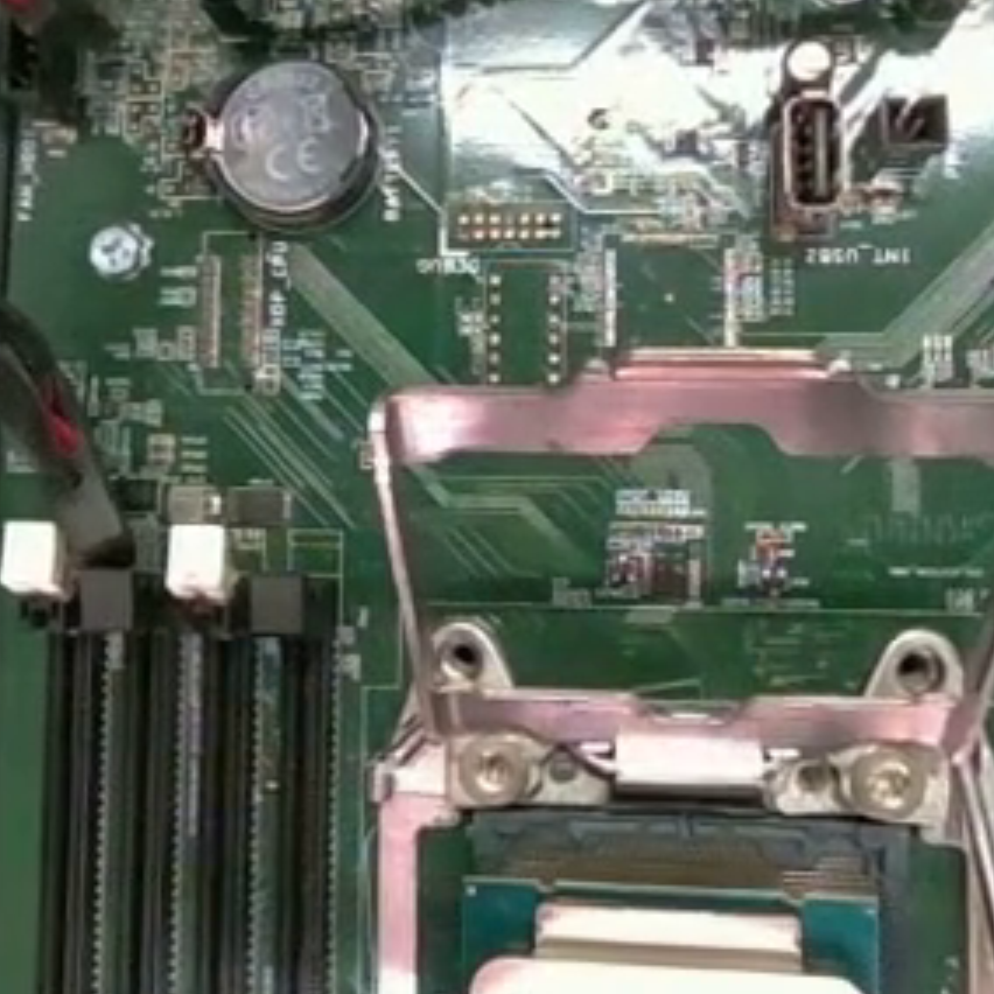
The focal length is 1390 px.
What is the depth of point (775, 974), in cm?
13.5
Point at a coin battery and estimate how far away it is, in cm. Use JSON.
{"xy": [292, 141], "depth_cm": 17.2}
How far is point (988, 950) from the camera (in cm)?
16.9
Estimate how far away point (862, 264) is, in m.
0.171
